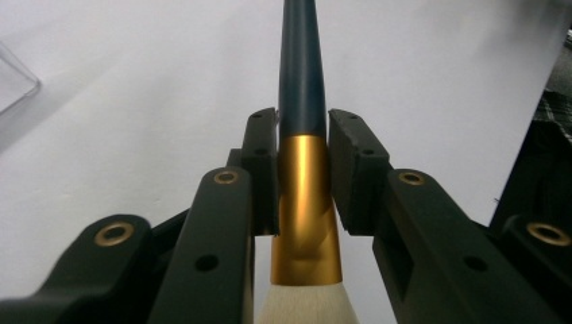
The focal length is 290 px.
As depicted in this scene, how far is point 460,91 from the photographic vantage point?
245 millimetres

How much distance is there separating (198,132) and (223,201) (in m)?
0.142

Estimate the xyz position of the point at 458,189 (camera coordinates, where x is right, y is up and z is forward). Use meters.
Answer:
(0.124, -0.020, 0.210)

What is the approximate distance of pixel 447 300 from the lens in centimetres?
5.1

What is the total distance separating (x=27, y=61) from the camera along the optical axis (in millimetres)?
203

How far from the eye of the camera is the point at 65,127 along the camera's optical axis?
0.621 feet

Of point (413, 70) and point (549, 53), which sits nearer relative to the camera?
point (413, 70)

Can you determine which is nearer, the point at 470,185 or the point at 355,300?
the point at 355,300

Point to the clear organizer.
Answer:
[15, 84]

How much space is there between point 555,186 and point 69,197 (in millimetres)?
364

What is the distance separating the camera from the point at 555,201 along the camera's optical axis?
0.794 feet

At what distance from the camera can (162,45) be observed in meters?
0.223

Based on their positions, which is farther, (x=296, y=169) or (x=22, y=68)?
(x=22, y=68)

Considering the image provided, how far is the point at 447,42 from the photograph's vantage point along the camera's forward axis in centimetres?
26.5

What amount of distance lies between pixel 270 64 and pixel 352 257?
0.505 feet

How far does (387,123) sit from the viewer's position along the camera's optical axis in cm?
22.2

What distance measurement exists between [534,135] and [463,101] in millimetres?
89

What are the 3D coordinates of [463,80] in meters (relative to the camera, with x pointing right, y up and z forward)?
(0.153, 0.071, 0.251)
